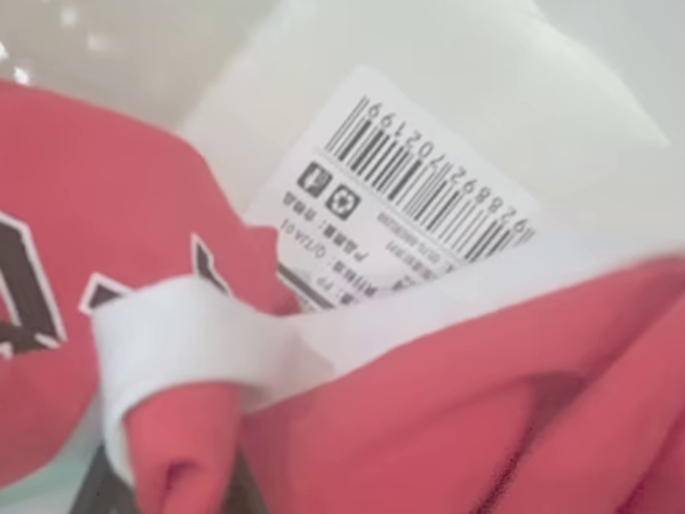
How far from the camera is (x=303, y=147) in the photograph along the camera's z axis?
15.3 cm

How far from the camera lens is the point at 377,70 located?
0.509 ft

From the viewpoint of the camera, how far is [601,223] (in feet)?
0.524

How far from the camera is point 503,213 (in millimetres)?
158

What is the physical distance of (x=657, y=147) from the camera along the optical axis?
16.1 centimetres

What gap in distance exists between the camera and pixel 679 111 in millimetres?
161

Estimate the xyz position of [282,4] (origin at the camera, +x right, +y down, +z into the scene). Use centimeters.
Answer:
(-1.2, -4.6, 15.2)

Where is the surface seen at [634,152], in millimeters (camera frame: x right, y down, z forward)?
(52, -18, 160)

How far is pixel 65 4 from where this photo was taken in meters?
0.140

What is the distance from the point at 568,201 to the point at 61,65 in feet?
0.314

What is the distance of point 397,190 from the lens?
15.6 cm
